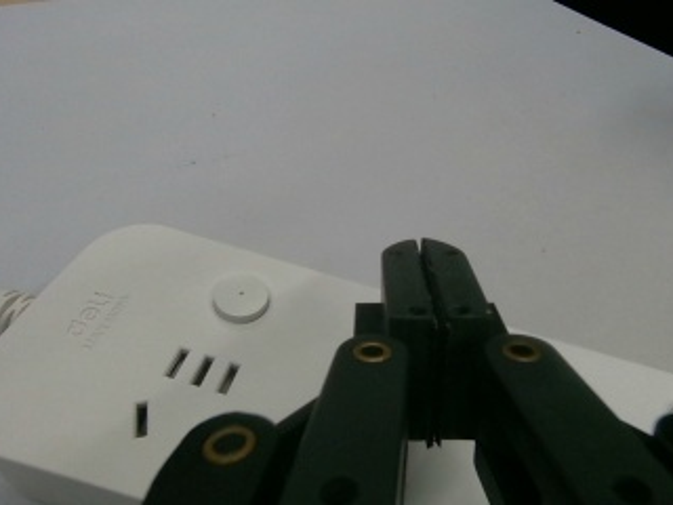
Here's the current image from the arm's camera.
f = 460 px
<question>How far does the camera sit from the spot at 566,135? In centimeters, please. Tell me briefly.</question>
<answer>Depth: 26.3 cm.</answer>
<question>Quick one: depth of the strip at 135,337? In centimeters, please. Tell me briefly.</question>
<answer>Looks like 11.2 cm.</answer>
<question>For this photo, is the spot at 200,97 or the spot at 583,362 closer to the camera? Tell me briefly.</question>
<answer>Going with the spot at 583,362.</answer>
